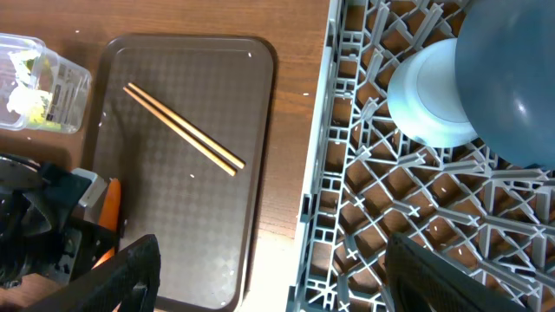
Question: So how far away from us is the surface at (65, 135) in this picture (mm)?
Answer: Depth: 479 millimetres.

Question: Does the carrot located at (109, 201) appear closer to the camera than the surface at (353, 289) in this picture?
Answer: nope

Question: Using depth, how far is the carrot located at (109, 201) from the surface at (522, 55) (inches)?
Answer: Around 21 inches.

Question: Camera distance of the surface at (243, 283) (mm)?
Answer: I'd say 387 millimetres.

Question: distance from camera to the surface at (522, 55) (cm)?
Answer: I'd estimate 24 centimetres.

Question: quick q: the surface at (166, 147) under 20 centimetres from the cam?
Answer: nope

